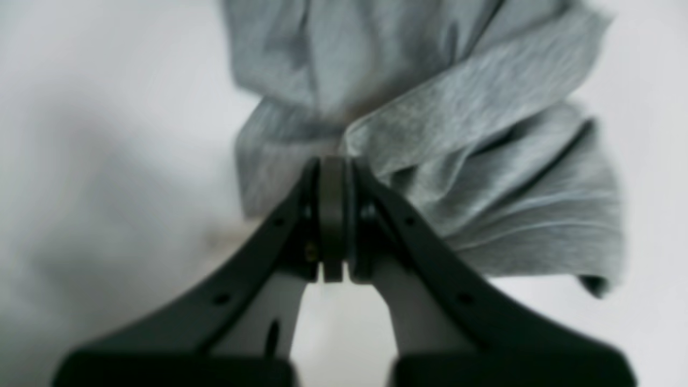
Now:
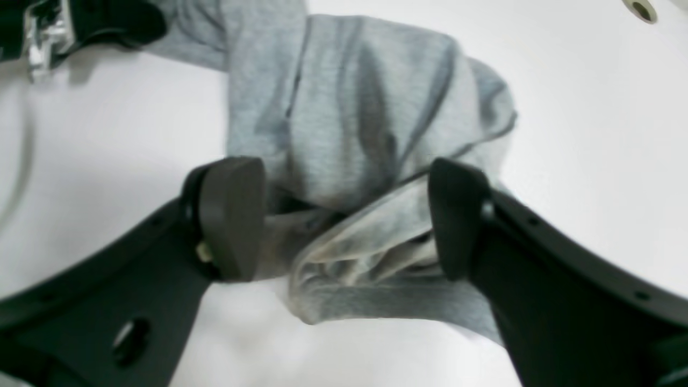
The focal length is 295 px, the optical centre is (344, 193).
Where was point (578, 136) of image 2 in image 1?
[644, 78]
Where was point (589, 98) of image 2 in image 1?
[662, 31]
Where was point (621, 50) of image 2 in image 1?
out of view
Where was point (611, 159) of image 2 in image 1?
[681, 108]
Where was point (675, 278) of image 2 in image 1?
out of view
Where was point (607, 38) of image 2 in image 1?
out of view
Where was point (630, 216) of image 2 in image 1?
out of view
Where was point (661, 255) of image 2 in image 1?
out of view
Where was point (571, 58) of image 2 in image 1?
out of view
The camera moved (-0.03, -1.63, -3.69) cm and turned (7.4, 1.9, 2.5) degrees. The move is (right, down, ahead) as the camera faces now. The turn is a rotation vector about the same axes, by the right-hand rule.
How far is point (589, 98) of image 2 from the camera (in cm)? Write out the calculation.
Match in image 1: (662, 31)
Lens distortion: too large to triangulate
Estimated depth ~ 30.9 cm
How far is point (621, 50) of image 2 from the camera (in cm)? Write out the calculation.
Match in image 1: out of view, so can't triangulate
Estimated depth ~ 33.7 cm
